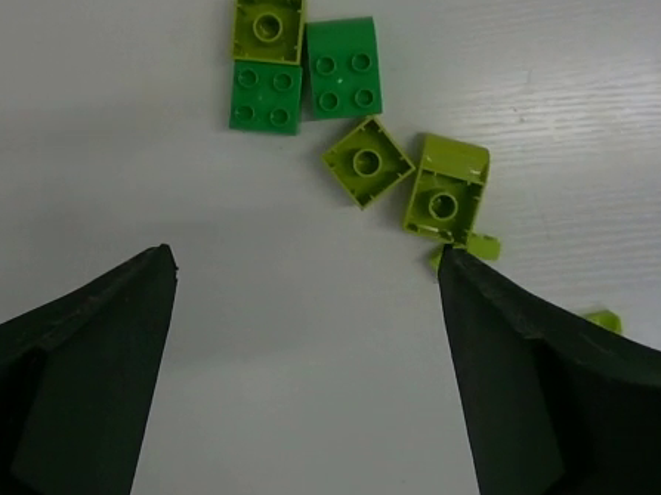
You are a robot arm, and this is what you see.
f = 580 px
Q1. Give the horizontal offset in the image from the fingertips to the lime square brick at pixel <268, 25>.
A: left by 0.021m
B: right by 0.021m
A1. A

Q2. How far is the lime square brick at pixel <268, 25> in front of your fingers, counting only the gripper's forward direction?
A: 0.148m
B: 0.306m
C: 0.632m
A2. A

